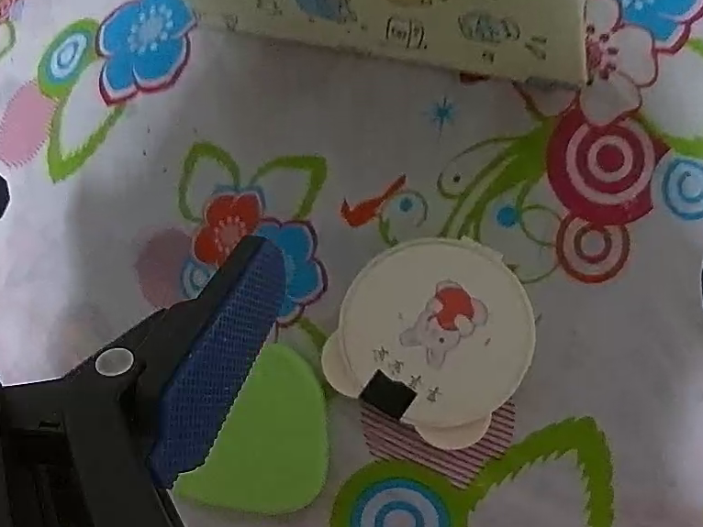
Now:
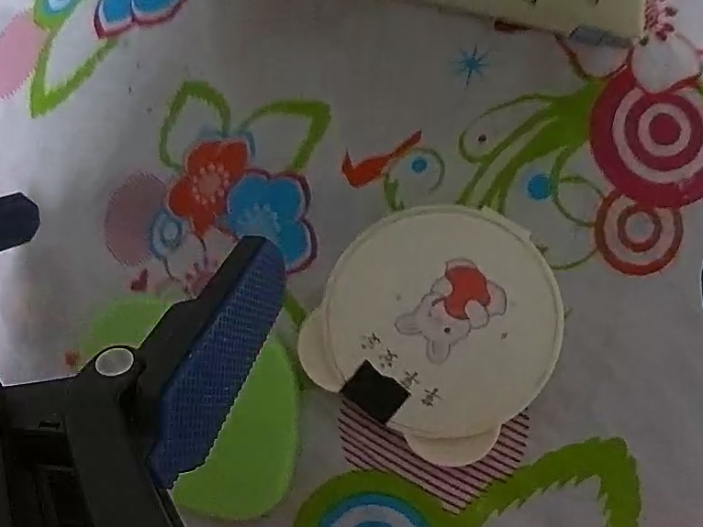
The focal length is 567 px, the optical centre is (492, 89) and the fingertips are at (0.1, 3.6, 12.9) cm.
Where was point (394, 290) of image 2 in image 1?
[395, 310]
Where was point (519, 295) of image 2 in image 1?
[497, 307]
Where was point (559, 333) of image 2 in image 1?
[532, 335]
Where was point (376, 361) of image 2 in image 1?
[387, 370]
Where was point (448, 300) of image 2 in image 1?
[440, 316]
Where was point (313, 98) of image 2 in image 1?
[310, 153]
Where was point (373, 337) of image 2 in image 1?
[383, 350]
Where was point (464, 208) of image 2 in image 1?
[446, 239]
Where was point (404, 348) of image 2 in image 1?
[408, 357]
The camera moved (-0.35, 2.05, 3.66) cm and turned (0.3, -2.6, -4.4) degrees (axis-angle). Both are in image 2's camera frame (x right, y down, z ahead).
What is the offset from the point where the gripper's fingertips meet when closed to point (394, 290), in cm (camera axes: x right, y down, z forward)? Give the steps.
Same point in image 1: (395, 310)
Lens distortion: too large to triangulate
Depth by eye: about 16.5 cm
Right of the camera: about -3.0 cm
Down from the camera: about 6.2 cm
Offset = (right, down, depth) - fingertips = (-3.0, 6.2, 16.5) - (0.1, 3.6, 12.9) = (-3.1, 2.6, 3.6) cm
Between the fingers? no
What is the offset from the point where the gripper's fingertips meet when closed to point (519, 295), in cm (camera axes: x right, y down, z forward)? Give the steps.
Same point in image 1: (497, 307)
Lens distortion: too large to triangulate
Depth by eye: about 16.3 cm
Right of the camera: about 0.8 cm
Down from the camera: about 6.2 cm
Offset = (right, down, depth) - fingertips = (0.8, 6.2, 16.3) - (0.1, 3.6, 12.9) = (0.7, 2.6, 3.4) cm
Between the fingers? no
